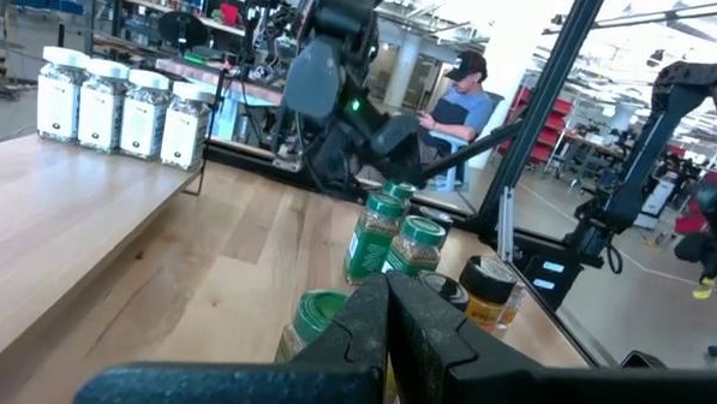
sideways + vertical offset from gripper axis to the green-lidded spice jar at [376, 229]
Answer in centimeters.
2.3 cm to the right / 10.8 cm down
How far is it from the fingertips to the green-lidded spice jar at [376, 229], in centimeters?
33.8 cm
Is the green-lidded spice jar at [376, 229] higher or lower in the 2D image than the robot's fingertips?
higher
